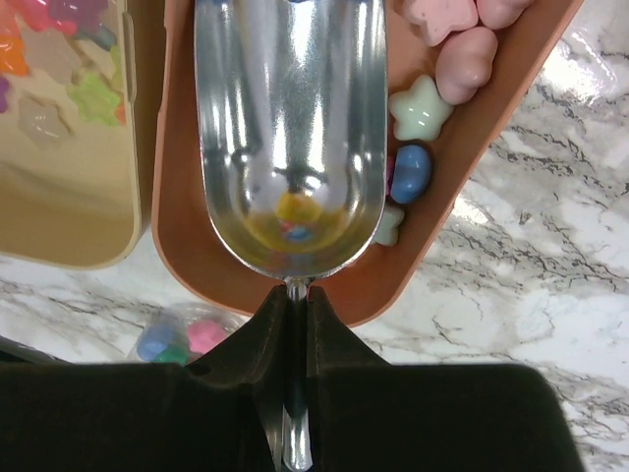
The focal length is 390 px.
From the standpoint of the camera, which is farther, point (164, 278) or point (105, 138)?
point (164, 278)

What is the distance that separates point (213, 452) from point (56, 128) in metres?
0.181

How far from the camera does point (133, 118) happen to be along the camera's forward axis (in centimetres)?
12.2

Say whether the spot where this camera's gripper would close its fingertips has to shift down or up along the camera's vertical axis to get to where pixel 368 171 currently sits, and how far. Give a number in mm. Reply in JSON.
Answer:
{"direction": "up", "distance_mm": 43}

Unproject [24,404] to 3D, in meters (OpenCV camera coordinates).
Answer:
(-0.024, 0.014, 0.031)

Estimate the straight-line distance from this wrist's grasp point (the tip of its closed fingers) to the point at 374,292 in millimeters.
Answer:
40

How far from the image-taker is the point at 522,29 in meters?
0.116

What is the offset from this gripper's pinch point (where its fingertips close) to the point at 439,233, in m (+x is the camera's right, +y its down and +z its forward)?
(0.066, -0.022, 0.041)

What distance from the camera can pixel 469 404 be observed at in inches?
1.28

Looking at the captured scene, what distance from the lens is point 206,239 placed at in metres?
0.178

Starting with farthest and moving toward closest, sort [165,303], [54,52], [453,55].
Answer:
[165,303], [54,52], [453,55]

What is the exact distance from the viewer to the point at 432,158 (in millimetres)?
151

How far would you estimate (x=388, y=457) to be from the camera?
2.9cm

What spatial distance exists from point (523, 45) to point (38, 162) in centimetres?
20.5

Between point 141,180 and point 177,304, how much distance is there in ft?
0.392

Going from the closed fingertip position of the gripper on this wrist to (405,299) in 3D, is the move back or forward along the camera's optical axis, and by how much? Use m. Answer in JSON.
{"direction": "forward", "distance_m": 0.069}

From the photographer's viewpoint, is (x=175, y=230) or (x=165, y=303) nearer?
(x=175, y=230)

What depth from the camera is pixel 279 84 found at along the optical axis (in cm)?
12.3

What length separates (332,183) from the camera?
136mm

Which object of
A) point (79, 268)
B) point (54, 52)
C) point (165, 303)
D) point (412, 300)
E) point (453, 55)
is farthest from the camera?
point (165, 303)

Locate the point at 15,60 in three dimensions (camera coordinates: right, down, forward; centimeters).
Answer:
(-11.8, -7.0, 15.0)

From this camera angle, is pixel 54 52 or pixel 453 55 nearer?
pixel 453 55

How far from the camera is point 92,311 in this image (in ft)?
0.822

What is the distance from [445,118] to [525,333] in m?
0.150

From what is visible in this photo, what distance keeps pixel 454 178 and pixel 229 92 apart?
0.262ft

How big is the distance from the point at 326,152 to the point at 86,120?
0.354 feet

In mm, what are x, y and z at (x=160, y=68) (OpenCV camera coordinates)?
(-52, -57, 128)
